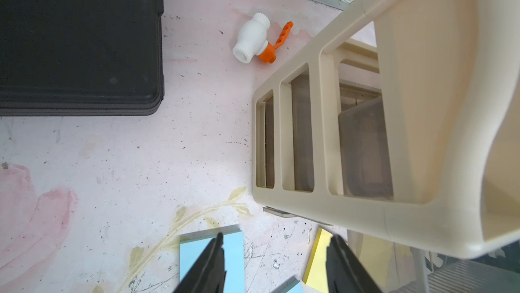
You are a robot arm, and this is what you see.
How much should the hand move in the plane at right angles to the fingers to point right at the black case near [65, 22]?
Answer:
18.9cm left; 7.8cm up.
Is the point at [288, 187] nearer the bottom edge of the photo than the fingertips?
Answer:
No.
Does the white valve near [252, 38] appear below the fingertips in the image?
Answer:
No.
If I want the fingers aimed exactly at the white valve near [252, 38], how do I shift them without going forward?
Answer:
3.5cm left; 5.1cm up.
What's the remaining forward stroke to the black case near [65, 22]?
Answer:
About 15.0cm.
